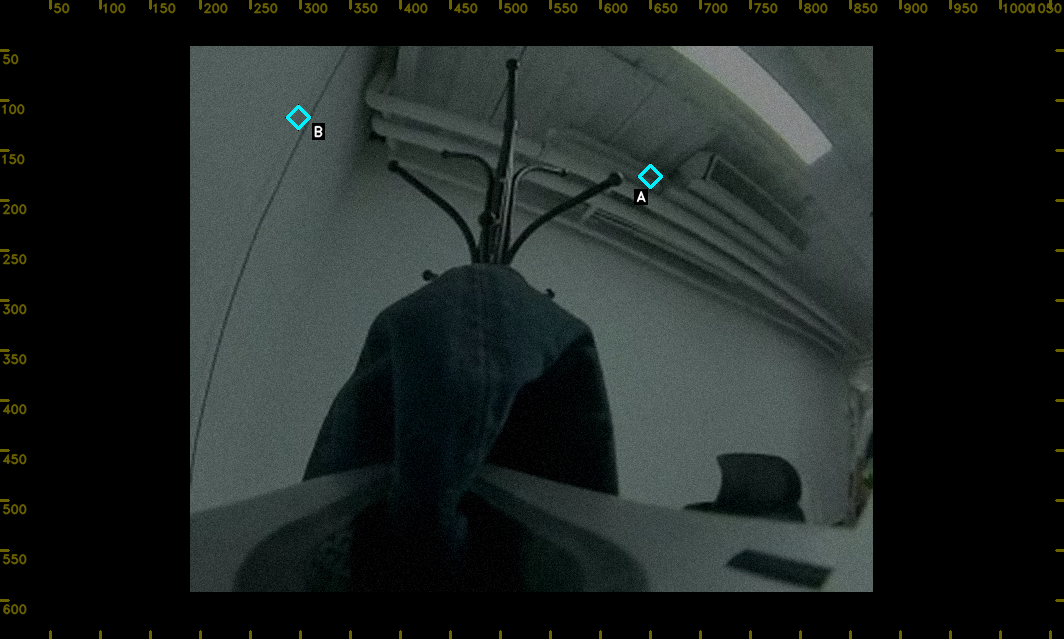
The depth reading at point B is 74 cm.
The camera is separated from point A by 215 cm.
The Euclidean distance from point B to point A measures 207 cm.
